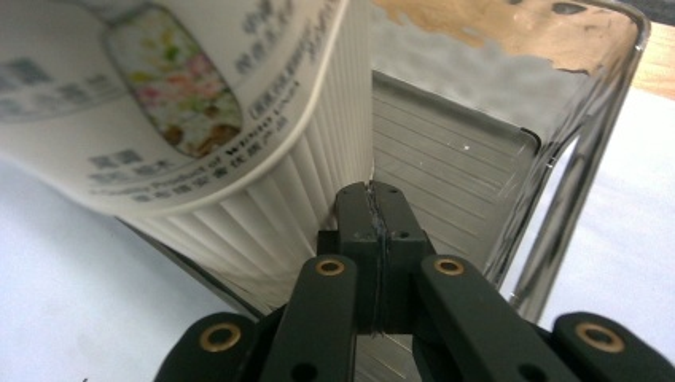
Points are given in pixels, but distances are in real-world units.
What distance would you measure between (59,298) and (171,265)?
0.190ft

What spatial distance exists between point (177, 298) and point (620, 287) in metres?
0.201

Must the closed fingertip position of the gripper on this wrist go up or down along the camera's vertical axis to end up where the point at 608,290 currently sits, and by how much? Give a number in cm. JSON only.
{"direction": "down", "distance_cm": 3.7}

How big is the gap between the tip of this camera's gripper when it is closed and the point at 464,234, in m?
0.076

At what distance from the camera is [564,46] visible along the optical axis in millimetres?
143

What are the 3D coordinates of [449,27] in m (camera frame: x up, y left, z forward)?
(0.078, -0.054, 0.164)

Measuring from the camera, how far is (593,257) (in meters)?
0.156

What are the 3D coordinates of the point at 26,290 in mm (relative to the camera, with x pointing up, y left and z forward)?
(-51, 159, 176)

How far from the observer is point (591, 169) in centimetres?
9.5

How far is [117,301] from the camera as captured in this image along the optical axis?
16.9 centimetres

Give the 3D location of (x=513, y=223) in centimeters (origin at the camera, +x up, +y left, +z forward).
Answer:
(-1.5, -8.1, 15.8)

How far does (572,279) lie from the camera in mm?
152

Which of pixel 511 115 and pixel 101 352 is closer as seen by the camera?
pixel 101 352

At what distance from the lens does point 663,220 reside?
16.0cm

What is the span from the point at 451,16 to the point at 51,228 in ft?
0.778

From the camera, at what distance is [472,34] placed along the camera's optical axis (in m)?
0.161

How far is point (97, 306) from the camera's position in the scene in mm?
169

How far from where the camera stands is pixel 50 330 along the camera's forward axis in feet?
0.545

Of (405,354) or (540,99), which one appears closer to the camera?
(405,354)

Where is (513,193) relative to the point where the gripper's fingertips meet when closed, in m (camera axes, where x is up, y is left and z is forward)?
(0.005, -0.079, 0.060)

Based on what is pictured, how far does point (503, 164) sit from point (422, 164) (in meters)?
0.042

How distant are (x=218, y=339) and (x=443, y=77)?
0.177 metres

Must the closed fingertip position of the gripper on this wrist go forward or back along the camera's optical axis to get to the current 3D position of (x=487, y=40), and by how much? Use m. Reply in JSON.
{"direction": "forward", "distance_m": 0.047}

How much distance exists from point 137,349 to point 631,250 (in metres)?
0.229

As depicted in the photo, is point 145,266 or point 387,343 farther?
point 145,266
